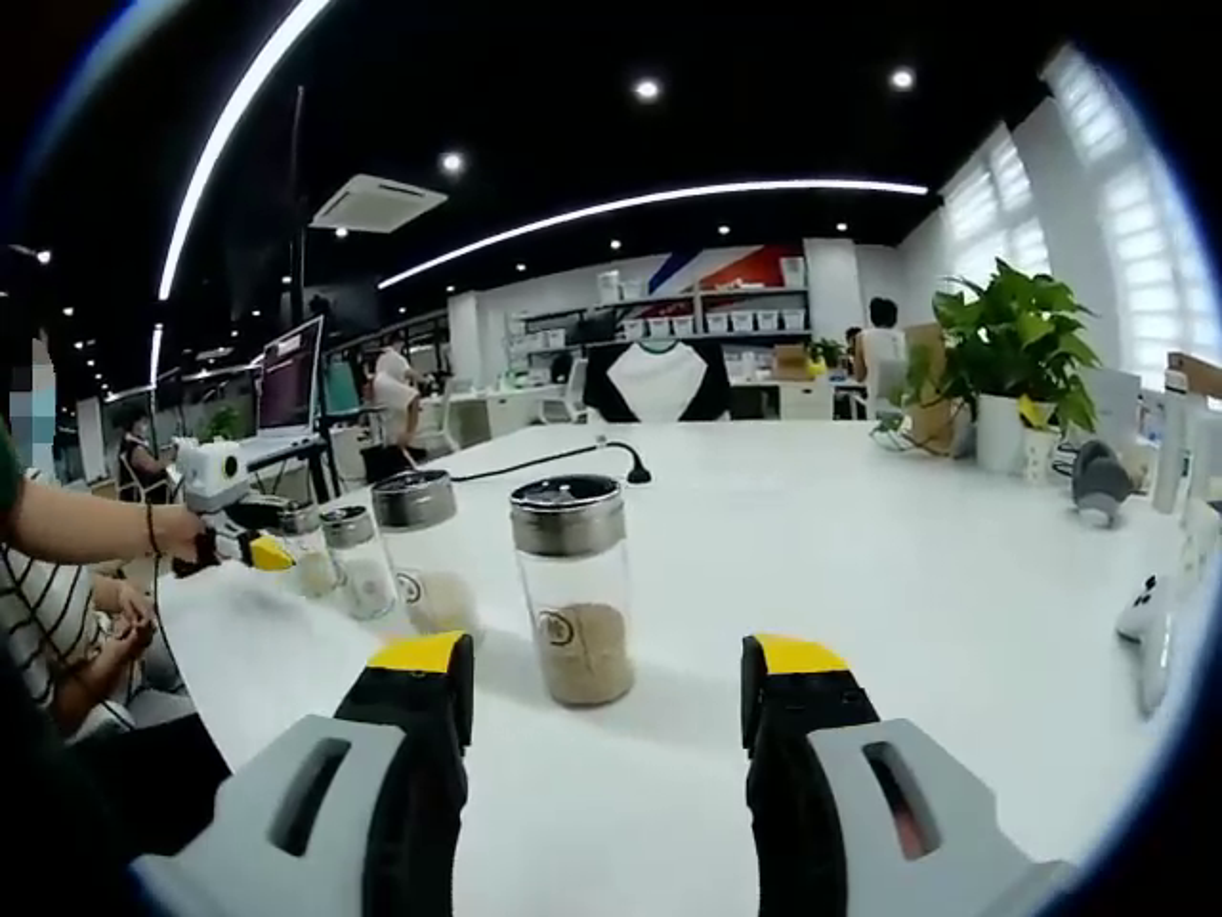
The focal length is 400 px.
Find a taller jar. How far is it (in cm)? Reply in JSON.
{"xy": [566, 516], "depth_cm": 16.6}
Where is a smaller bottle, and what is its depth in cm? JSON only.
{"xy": [298, 516], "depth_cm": 28.7}
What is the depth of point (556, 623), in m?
0.178
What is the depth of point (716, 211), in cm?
417.2
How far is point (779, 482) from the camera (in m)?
0.544
